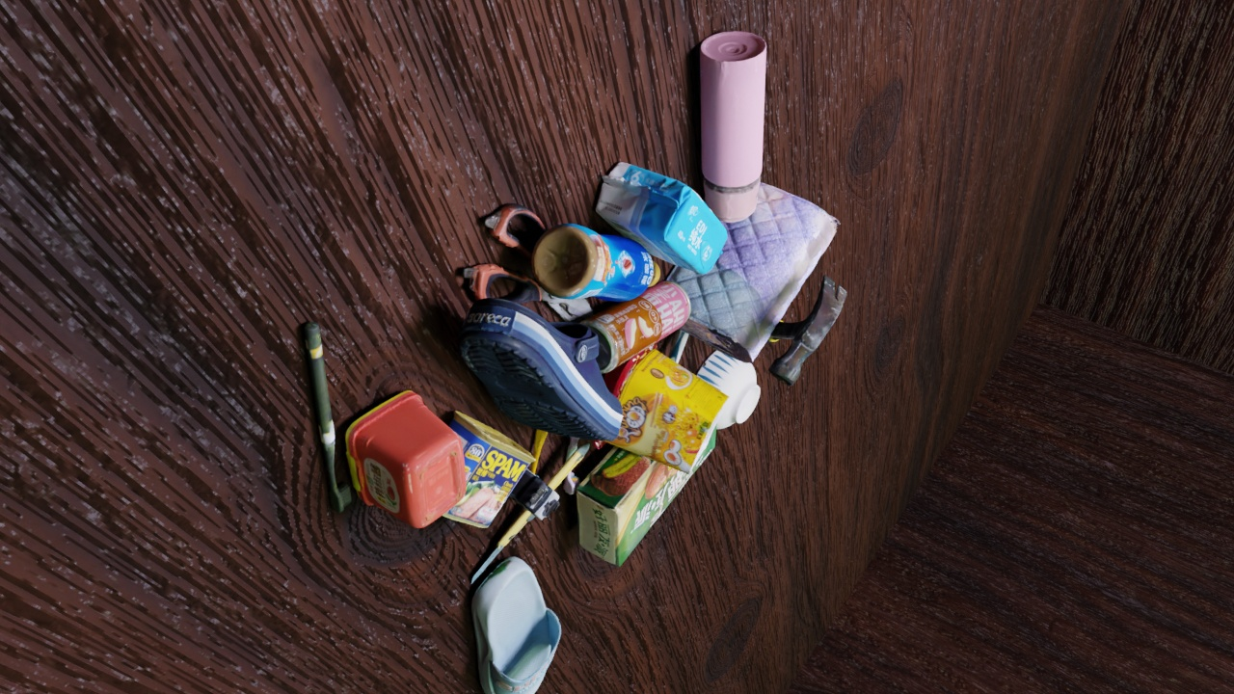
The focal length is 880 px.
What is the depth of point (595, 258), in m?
0.814
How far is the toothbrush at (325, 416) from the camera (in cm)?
68.7
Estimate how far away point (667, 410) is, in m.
0.912
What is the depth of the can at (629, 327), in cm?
93.0
